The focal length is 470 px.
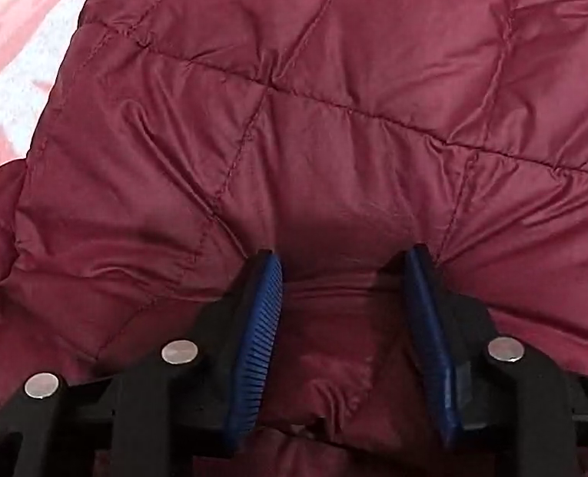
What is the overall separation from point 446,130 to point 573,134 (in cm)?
3.4

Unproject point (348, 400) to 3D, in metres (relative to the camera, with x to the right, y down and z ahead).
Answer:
(0.011, 0.036, 0.100)

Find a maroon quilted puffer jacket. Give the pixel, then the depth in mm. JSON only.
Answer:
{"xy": [456, 104], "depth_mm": 112}

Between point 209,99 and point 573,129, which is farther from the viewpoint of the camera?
point 209,99

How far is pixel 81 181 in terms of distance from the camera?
12.4 cm

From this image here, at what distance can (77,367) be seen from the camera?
10.6cm

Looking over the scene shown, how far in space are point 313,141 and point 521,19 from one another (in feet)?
0.242

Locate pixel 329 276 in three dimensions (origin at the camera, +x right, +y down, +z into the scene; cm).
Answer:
(0.8, 0.9, 11.4)

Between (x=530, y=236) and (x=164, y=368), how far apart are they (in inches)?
3.33

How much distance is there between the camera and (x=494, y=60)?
0.376 ft

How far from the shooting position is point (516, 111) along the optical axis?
0.108 m

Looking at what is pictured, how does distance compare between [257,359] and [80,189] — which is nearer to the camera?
[257,359]

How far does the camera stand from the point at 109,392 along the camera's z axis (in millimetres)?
75

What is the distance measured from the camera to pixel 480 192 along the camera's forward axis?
0.107 m

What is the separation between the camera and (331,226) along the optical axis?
113 mm

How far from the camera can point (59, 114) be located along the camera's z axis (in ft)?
0.432

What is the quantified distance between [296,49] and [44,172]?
0.083 meters
